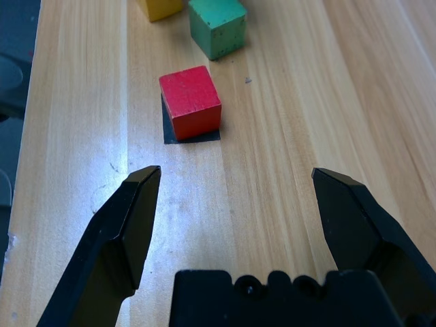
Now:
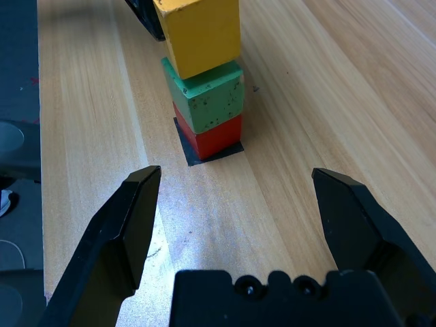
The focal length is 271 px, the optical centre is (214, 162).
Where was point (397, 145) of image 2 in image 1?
[365, 165]
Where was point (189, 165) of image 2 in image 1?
[165, 143]
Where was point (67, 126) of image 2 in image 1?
[57, 79]
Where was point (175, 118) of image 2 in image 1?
[162, 94]
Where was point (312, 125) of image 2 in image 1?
[291, 129]
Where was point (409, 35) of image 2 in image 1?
[413, 57]
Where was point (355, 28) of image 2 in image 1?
[364, 38]
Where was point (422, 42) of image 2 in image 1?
[423, 67]
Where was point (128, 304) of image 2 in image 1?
hidden
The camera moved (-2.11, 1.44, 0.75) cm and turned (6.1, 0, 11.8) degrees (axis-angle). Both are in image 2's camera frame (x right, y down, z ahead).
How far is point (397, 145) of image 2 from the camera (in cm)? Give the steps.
Match in image 1: (365, 165)
Lens distortion: small
Without the rotation = (365, 165) rotated by (-6.1, 0, -11.8) degrees = (365, 163)
Shift in x = 365 - 397 = -32 px
Pixels from centre = 365 - 214 = 151 px
Depth = (focal length · move right - pixels from centre · move ahead) / shift = (271 · (-2.11) - 151 · 0.75) / (-32) = (-571.81 - 113.25) / (-32) = -685.06 / (-32) = 21.4 cm
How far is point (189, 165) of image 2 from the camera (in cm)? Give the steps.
Match in image 1: (165, 143)
Lens distortion: small
Without the rotation = (165, 143) rotated by (-6.1, 0, -11.8) degrees = (165, 182)
Shift in x = 165 - 189 = -24 px
Pixels from centre = 165 - 214 = -49 px
Depth = (focal length · move right - pixels from centre · move ahead) / shift = (271 · (-2.11) - (-49) · 0.75) / (-24) = (-571.81 - (-36.75)) / (-24) = -535.06 / (-24) = 22.3 cm
